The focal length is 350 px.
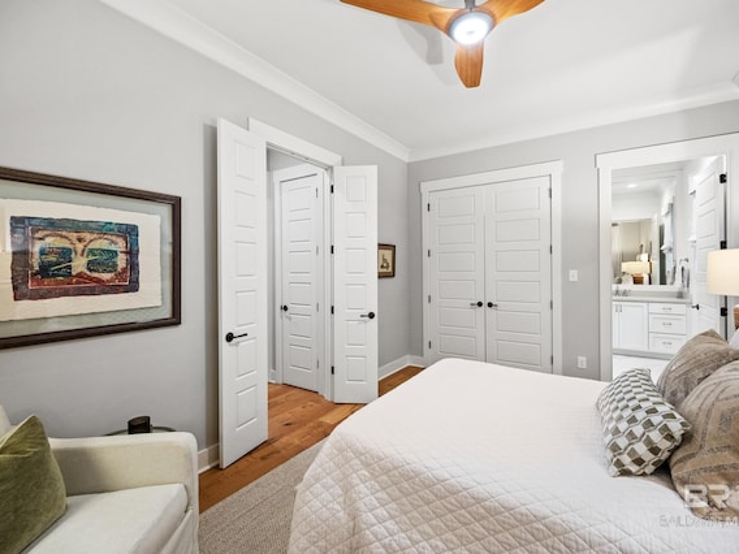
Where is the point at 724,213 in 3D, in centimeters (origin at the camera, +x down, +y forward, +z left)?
(-54, 297, -302)

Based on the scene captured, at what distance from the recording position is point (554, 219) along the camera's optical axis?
3.65 meters

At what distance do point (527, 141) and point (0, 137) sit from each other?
4.09m

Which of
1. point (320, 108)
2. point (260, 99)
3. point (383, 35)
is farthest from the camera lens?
point (320, 108)

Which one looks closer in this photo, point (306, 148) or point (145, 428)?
point (145, 428)

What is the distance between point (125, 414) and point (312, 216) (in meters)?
2.35

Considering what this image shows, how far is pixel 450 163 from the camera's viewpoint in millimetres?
4289

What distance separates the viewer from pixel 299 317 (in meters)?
3.85

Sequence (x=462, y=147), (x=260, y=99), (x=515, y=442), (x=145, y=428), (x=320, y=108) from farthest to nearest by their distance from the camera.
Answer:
(x=462, y=147) → (x=320, y=108) → (x=260, y=99) → (x=145, y=428) → (x=515, y=442)

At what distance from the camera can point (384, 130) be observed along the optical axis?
154 inches

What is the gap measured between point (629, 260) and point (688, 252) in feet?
3.57

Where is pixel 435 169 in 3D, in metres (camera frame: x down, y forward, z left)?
(-1.35, 4.40, -0.83)

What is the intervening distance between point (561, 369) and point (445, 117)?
2874mm

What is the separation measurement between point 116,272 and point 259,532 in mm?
1506

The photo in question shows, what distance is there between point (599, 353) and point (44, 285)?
425cm

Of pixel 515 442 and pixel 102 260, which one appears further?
pixel 102 260

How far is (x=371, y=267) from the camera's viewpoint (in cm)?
343

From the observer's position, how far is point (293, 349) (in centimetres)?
391

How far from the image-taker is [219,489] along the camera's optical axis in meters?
2.09

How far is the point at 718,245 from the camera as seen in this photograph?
297 cm

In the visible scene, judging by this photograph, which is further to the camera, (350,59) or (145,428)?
(350,59)

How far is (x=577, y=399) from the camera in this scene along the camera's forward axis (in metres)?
1.75

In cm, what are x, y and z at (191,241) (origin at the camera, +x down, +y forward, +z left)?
(-23, 222, 111)
